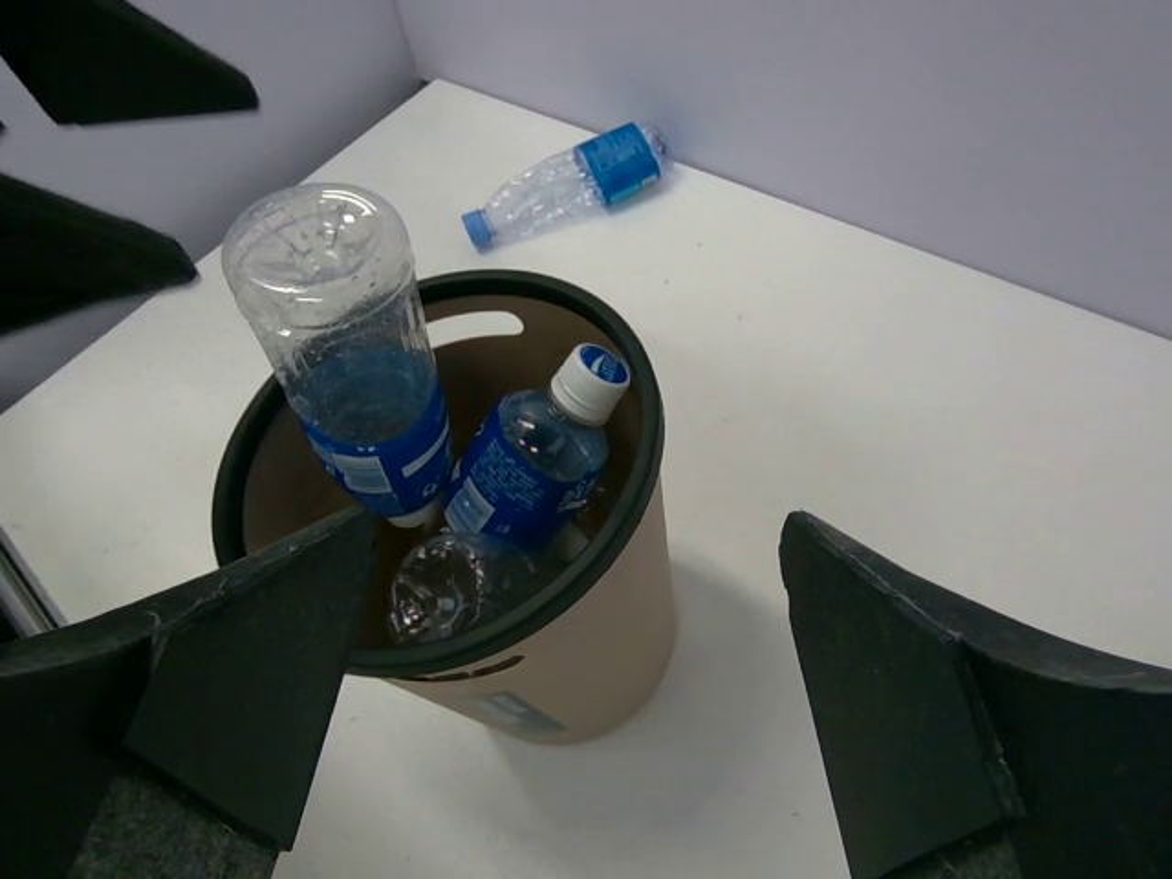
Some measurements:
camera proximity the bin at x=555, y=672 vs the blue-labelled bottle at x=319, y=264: The blue-labelled bottle.
